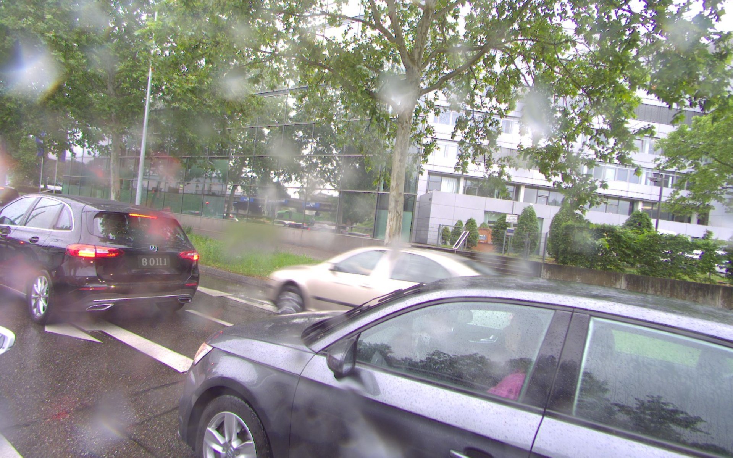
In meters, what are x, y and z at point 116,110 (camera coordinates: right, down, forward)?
(-10.59, -5.24, 15.86)

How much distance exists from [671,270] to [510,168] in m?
8.09

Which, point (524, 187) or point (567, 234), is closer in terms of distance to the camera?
point (567, 234)

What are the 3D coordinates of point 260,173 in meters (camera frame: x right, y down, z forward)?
(-10.79, -6.34, 37.96)

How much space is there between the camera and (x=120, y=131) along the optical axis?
679 inches

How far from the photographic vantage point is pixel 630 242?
14878 mm

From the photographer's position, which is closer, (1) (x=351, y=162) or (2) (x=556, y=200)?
(1) (x=351, y=162)

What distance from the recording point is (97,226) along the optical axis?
14.4 ft

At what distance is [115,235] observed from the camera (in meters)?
4.87

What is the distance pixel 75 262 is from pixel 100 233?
503 mm

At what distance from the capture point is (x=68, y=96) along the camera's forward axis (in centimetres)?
1761

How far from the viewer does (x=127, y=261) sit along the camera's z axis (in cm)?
446

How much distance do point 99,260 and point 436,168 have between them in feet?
136

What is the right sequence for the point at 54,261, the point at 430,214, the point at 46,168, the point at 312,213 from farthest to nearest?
the point at 46,168, the point at 430,214, the point at 312,213, the point at 54,261

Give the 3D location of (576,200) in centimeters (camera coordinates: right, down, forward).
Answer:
(474, -85, 856)

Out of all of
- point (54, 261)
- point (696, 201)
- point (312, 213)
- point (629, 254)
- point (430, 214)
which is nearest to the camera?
point (54, 261)

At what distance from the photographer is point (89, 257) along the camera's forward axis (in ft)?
14.3

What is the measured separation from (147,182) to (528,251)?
30.9m

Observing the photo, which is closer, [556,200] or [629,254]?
[629,254]

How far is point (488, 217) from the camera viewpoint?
38829mm

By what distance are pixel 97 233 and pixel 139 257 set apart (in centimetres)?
52

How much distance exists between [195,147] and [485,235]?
2406cm

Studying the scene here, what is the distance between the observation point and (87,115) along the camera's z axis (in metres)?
16.1
